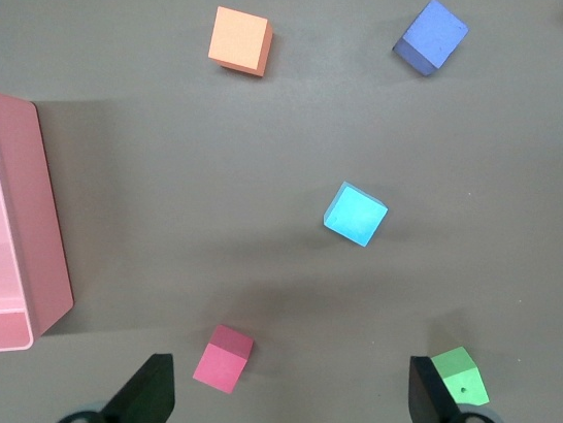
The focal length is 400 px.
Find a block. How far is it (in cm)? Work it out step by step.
Pixel: (355, 214)
Edge pixels: (332, 201), (377, 228)
Apparent size = √((377 - 332)² + (228 - 201)²) = 52 px
True size ≈ 6.7 cm
Distance from the camera = focal length × true size / apparent size = 400 × 6.7 / 52 = 51.5 cm
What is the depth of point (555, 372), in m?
0.626
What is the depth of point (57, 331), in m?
0.602
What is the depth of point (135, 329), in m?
0.603
